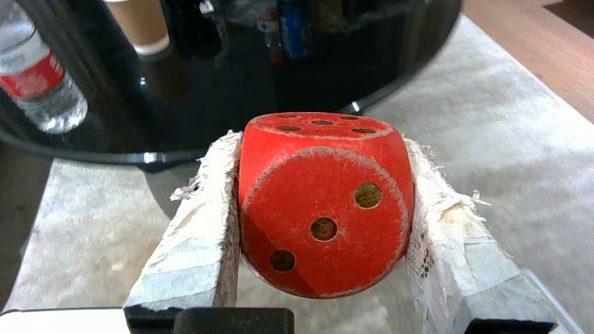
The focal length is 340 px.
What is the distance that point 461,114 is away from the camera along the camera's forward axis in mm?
1011

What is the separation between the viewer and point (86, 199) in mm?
909

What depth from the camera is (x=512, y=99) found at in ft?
3.413

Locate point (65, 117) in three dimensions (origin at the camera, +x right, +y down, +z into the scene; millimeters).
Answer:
(-299, -64, 429)

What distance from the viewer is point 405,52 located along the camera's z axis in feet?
1.653

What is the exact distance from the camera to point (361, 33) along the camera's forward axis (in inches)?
21.43

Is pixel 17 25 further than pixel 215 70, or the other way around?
pixel 215 70

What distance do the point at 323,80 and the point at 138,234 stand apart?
62.5 centimetres

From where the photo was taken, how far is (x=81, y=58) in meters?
0.558

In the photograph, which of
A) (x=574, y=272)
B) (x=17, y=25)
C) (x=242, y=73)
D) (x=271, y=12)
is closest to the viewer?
(x=17, y=25)

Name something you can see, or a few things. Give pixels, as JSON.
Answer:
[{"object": "red die", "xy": [325, 206]}]

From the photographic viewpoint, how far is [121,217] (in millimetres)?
864

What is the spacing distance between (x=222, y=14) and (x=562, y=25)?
1323 mm

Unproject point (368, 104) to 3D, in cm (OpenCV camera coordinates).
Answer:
(9.1, -8.0, 43.9)

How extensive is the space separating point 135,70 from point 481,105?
95.3 centimetres

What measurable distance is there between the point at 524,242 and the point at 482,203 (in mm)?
117

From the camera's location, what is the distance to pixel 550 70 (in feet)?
3.673

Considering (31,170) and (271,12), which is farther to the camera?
(31,170)
